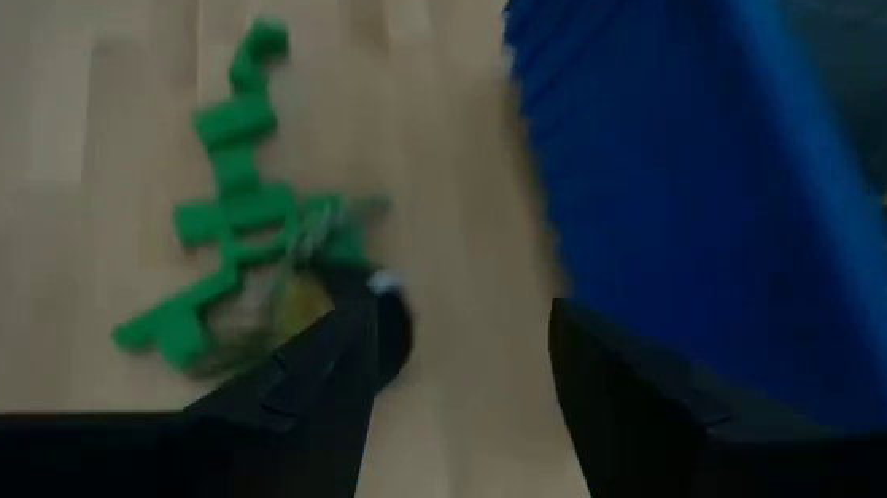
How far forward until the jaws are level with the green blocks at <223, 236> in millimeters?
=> About 272 millimeters.
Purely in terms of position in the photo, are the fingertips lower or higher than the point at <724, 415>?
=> Higher.
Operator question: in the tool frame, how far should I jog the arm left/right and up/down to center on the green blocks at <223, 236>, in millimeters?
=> 158 millimeters left, 88 millimeters down.
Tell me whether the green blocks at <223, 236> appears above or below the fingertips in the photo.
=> Above.
